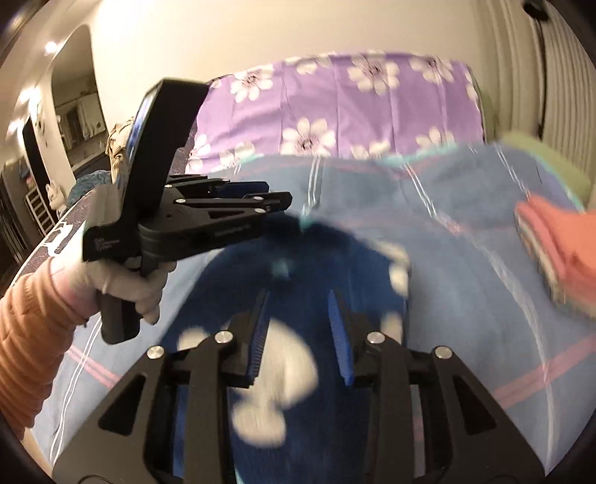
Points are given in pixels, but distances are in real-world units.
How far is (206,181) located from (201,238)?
0.319 feet

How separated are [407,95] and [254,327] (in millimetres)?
1096

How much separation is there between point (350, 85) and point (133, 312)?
107.3 cm

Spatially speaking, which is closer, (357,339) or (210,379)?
(210,379)

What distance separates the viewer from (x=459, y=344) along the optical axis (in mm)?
170

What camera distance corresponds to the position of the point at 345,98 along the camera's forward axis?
85.4 centimetres

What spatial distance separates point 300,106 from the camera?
2.943 ft

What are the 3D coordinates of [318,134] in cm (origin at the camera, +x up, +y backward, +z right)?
(43.6, -90.4, 8.5)

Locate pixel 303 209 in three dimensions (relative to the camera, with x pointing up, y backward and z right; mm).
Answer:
(65, -546, 12)

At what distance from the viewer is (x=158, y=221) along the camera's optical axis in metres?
0.109

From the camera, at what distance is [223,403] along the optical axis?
0.046m

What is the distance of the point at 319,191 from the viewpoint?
1.907 feet

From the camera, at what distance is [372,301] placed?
7.23 inches

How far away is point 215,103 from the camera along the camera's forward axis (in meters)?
0.981

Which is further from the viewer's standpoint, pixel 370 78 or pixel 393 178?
pixel 370 78

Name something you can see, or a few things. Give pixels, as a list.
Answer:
- dark blue fleece garment (309,298)

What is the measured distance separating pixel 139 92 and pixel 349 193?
1558 mm

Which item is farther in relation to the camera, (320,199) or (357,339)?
(320,199)
